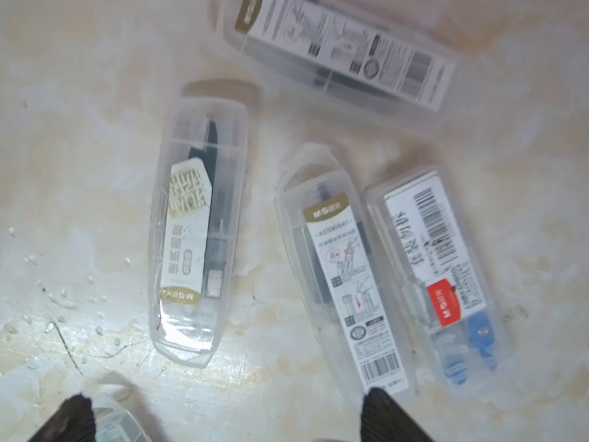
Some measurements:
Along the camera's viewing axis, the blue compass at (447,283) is 22 cm out.
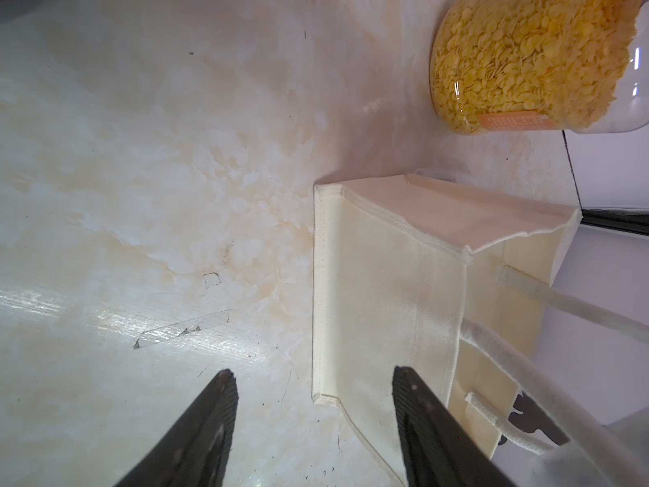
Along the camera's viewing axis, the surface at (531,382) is 12 cm out.
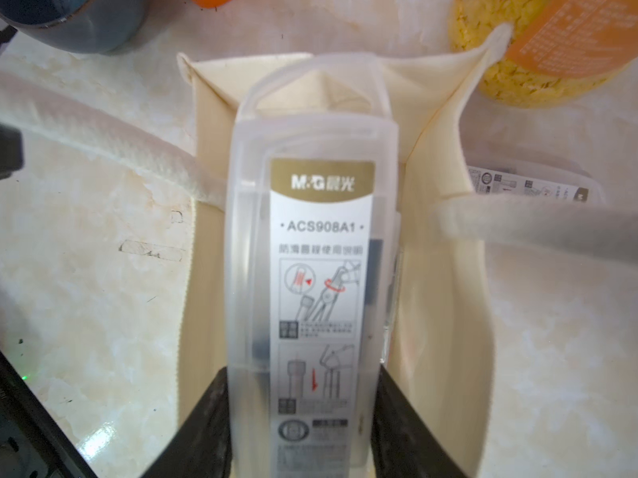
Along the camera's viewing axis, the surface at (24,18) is 23 cm out.
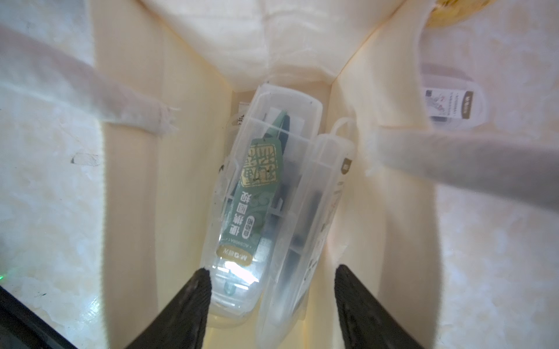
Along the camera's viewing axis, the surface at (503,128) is 20 cm out.
